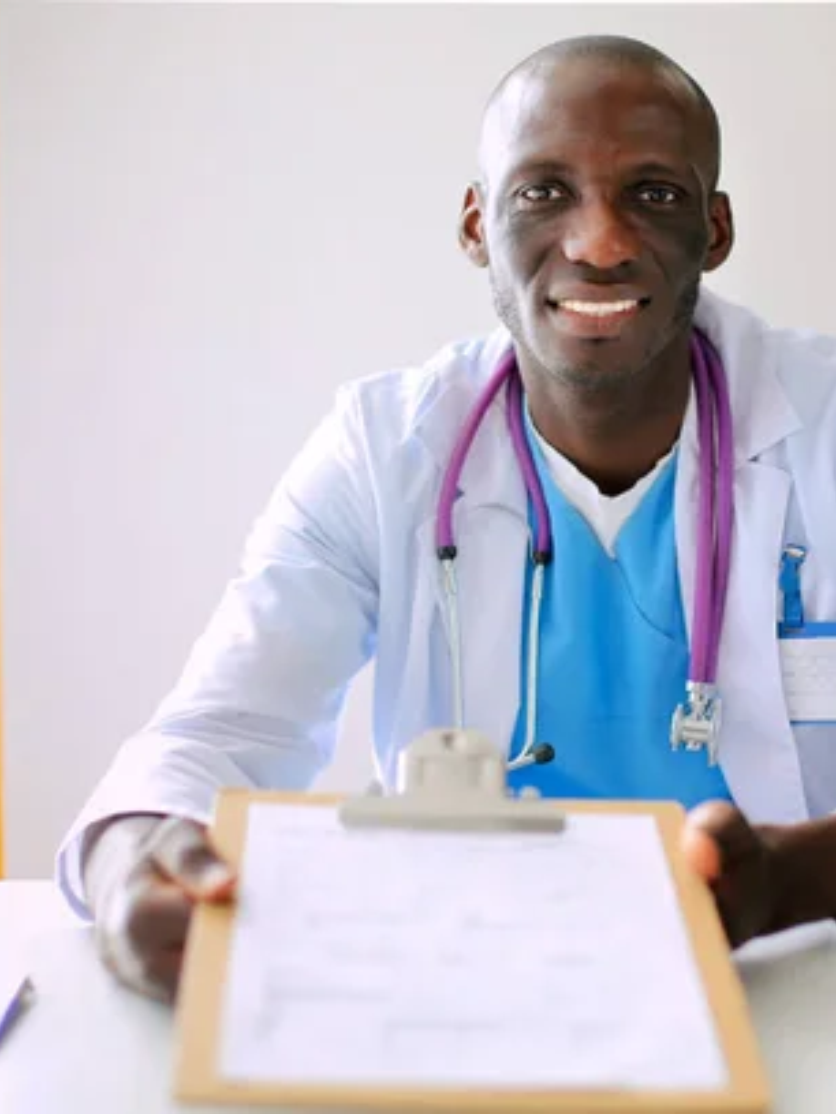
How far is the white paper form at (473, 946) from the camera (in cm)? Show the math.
Opposite edges: (224, 1000), (710, 1009)
Real span ≈ 21.1 cm
Apparent span = √((710 − 224)² + (1009 − 1000)²) = 486 px
Focal length ≈ 1790 px
Distance = focal length × real span ÷ apparent span = 1790 × 21.1 ÷ 486 = 77.7 cm
